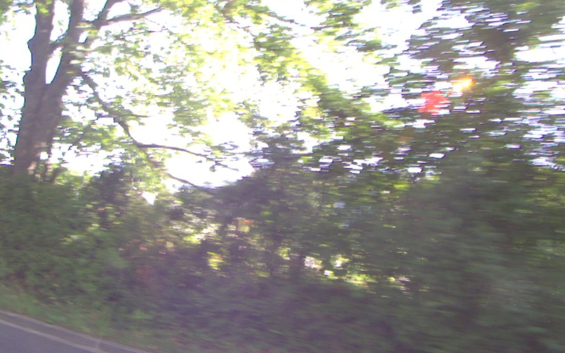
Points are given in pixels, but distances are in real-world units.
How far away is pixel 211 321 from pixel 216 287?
1.52 ft

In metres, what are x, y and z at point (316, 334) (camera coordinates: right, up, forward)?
(0.41, -1.87, 6.18)

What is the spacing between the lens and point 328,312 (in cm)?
587

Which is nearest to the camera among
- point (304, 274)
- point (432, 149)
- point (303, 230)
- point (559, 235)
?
point (559, 235)

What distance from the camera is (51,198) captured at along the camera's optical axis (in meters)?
8.17

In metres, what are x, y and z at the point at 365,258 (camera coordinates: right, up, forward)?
(0.96, -0.93, 6.04)

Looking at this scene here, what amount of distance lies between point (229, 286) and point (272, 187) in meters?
1.55

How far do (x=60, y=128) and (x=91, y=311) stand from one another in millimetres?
3904

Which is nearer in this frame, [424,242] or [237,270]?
[424,242]

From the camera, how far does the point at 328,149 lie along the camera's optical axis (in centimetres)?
653

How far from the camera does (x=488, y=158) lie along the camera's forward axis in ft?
17.9

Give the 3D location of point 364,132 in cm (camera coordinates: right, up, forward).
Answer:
(97, 50, 646)

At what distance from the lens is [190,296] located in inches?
258

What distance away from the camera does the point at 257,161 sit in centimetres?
654

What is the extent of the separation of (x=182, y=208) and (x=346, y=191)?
2.26m

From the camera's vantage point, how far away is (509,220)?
209 inches

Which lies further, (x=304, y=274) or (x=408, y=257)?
(x=304, y=274)

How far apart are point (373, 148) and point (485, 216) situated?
4.66ft

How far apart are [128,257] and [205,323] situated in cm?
177

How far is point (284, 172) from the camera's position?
7.20 metres

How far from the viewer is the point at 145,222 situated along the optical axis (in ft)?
24.8

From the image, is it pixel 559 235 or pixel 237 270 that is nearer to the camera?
pixel 559 235

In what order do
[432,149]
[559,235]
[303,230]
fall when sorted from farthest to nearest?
[303,230], [432,149], [559,235]
